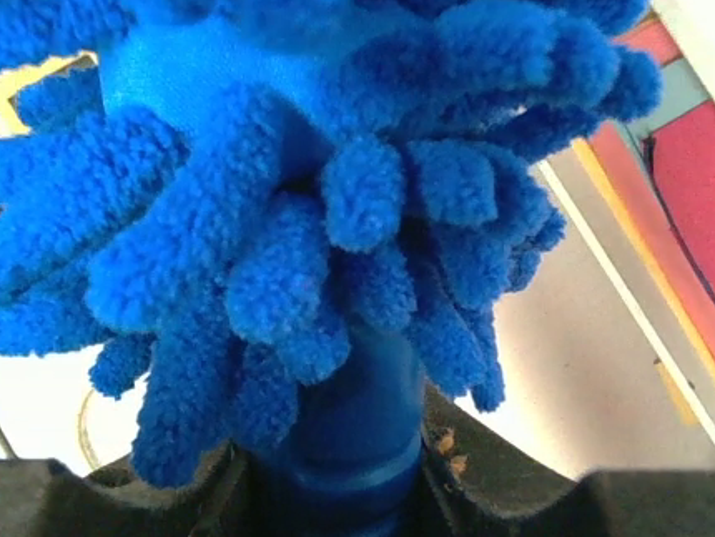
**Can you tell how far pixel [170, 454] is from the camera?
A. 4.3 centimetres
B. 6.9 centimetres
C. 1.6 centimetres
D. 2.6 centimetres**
B.

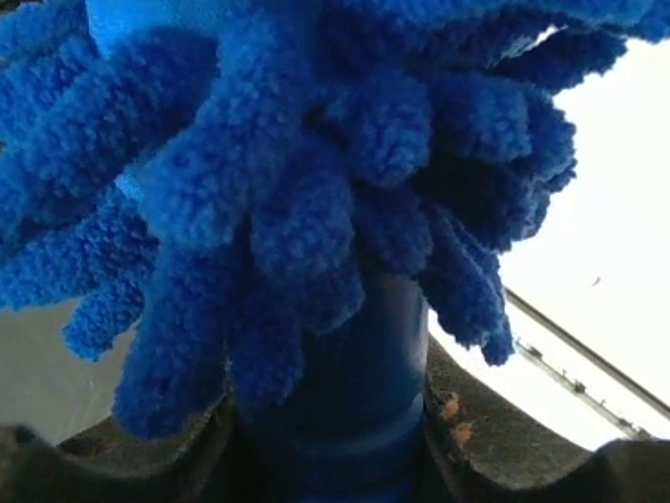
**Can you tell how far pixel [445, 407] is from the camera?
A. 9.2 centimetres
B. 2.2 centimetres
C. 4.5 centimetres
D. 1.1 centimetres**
A.

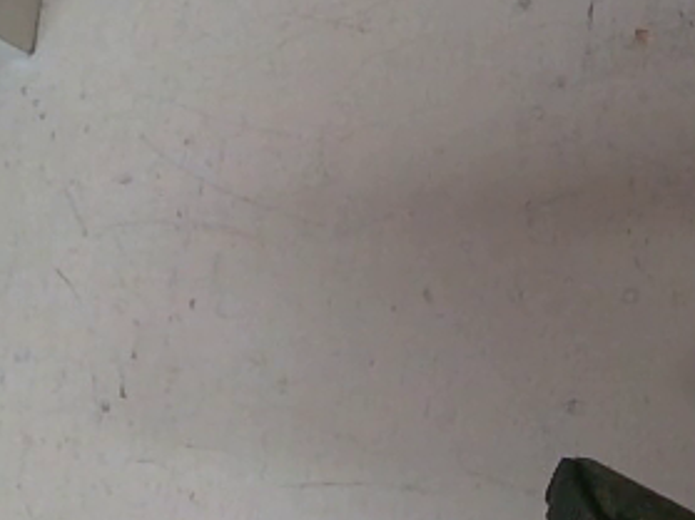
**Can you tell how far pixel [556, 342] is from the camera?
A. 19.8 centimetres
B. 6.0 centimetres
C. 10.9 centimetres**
A.

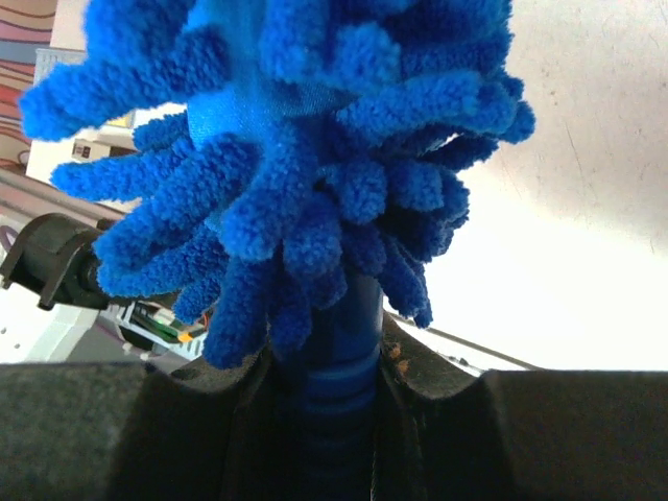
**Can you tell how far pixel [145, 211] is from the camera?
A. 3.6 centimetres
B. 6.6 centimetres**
B.

